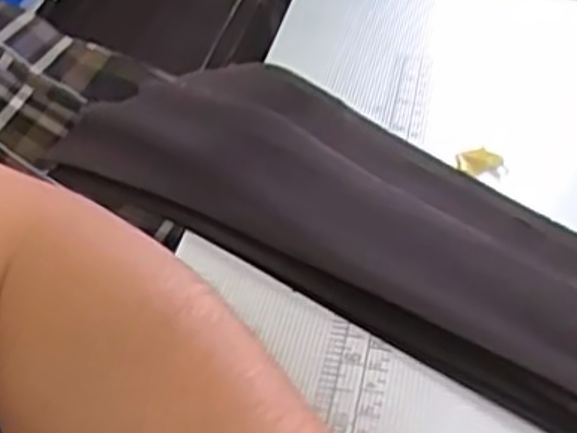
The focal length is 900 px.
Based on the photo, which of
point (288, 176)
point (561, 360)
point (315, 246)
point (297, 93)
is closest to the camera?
point (561, 360)

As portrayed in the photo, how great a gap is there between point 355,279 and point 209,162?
0.312 feet

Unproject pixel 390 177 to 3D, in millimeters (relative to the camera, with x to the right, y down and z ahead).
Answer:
(44, -17, 387)

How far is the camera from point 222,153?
39.4 cm

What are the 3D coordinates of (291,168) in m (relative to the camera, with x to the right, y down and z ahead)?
(0.001, -0.020, 0.383)

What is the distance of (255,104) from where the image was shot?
1.385 ft

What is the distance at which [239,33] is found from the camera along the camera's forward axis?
0.75 meters

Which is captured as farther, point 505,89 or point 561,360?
point 505,89

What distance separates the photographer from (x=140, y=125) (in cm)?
42.8

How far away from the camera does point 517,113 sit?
0.68 m

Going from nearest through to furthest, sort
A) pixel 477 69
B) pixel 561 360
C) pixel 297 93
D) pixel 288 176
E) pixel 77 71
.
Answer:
pixel 561 360 → pixel 288 176 → pixel 297 93 → pixel 77 71 → pixel 477 69

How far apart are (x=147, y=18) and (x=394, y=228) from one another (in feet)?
1.63

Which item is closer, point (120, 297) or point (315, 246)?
point (120, 297)

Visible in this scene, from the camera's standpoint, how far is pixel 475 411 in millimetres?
291

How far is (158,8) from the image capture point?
2.564 ft

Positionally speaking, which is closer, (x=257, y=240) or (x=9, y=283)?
(x=9, y=283)

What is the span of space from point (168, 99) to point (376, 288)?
17.6cm

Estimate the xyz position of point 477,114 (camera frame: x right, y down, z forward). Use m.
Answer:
(0.148, -0.080, 0.696)

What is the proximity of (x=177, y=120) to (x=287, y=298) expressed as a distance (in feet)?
0.42

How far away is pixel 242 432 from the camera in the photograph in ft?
0.72

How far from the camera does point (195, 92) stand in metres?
0.46

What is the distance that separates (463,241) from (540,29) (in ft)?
0.97

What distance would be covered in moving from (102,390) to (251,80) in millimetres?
247
